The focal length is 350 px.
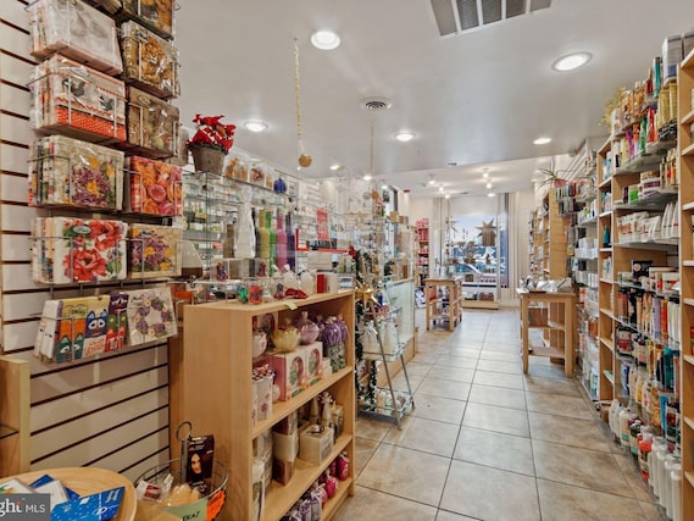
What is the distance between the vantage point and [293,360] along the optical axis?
165 cm

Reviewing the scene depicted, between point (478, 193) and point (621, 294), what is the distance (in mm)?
7719

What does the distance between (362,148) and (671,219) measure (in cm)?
347

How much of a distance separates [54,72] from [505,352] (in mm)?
5428

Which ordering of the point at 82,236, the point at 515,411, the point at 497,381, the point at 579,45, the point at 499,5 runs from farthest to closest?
the point at 497,381 → the point at 515,411 → the point at 579,45 → the point at 499,5 → the point at 82,236

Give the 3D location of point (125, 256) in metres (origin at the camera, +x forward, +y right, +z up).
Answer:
(1.25, -0.77, 0.01)

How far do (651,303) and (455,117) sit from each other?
2425mm

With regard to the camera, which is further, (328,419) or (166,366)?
(328,419)

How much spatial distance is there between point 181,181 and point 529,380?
13.2 ft

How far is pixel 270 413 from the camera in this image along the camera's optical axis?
146 centimetres

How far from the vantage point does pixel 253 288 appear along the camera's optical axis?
144 centimetres

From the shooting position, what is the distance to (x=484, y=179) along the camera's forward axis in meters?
7.76

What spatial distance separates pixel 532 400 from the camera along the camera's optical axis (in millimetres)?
3362

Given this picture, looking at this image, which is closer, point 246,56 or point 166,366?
point 166,366

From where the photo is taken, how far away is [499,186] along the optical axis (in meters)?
8.56

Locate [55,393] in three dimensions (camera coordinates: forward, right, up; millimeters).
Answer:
(1163, -937, -428)

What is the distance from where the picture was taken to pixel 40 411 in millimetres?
1126

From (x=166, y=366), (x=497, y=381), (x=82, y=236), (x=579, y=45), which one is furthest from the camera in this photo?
(x=497, y=381)

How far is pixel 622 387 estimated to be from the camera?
256 centimetres

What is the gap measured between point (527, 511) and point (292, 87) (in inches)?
133

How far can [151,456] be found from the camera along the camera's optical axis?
1.47 meters

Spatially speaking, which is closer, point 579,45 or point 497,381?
point 579,45

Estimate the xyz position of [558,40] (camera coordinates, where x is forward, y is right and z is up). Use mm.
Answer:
(2293, 1397, 1450)
